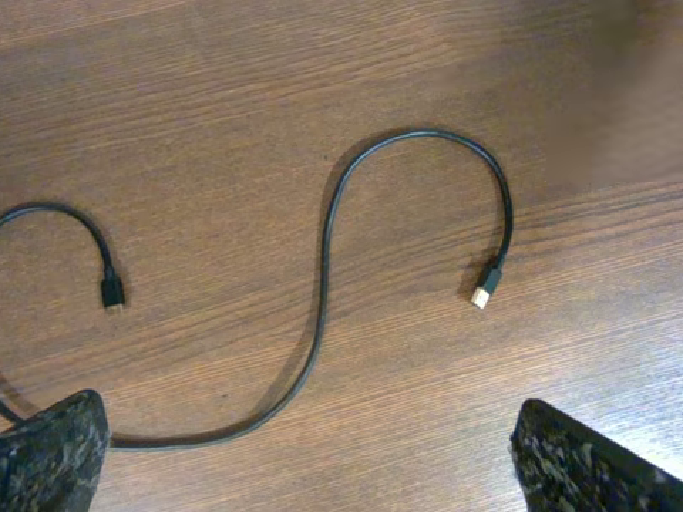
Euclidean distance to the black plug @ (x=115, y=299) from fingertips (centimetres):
28.5
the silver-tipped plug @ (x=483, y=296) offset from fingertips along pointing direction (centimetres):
21.8
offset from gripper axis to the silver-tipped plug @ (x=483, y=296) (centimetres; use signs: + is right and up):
[+11.9, -10.1]
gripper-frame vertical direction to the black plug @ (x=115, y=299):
down
